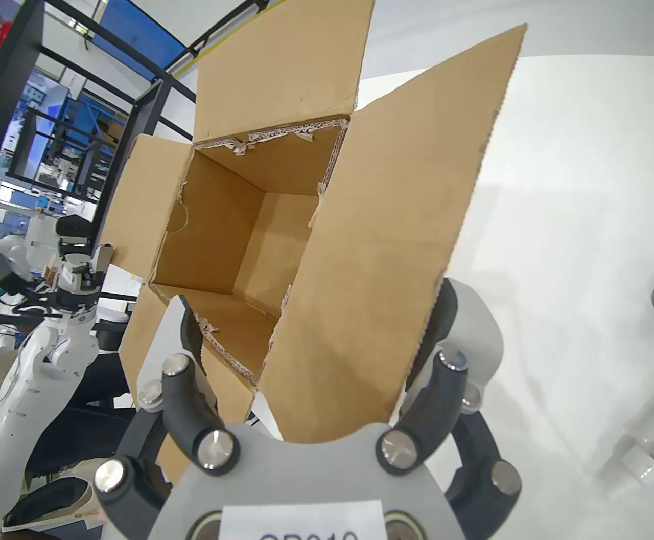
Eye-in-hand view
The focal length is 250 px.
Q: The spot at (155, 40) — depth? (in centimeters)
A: The spot at (155, 40) sits about 277.2 centimeters away.
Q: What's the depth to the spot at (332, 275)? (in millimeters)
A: Looks like 150 millimeters.
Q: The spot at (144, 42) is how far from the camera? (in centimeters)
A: 282.2 centimeters or so.
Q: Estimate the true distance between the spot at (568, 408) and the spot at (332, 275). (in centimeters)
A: The distance is about 24.3 centimeters.
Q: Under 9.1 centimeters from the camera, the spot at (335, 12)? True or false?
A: False
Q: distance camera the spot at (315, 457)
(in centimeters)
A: 5.8 centimeters from the camera.
